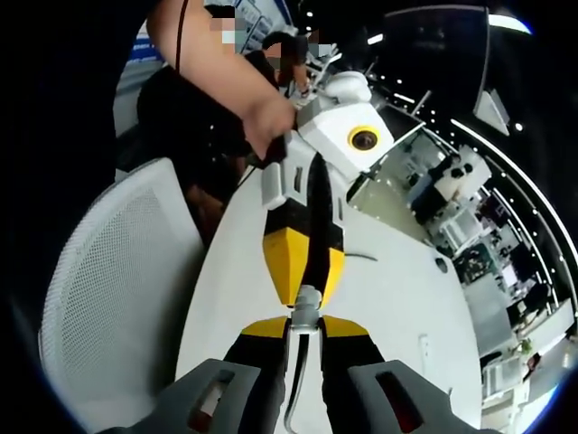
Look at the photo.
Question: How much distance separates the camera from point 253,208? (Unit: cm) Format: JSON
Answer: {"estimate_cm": 44.4}

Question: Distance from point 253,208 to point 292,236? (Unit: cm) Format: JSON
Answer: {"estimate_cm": 35.1}

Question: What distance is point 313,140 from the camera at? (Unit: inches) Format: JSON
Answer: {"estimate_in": 5.6}

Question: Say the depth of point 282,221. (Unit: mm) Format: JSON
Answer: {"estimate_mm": 115}

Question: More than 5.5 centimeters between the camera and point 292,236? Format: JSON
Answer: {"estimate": true}

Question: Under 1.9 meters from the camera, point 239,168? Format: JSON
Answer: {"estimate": true}

